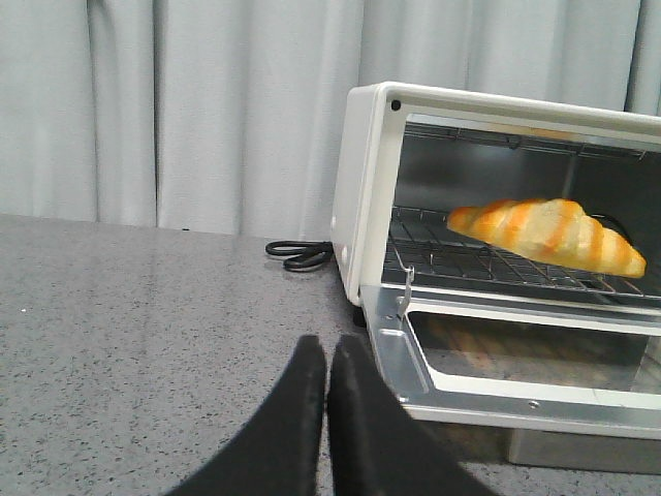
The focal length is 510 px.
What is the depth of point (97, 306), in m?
0.42
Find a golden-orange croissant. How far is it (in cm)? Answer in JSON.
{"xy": [549, 231], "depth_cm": 40.5}
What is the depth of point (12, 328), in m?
0.37
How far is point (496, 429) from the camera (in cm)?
28.3
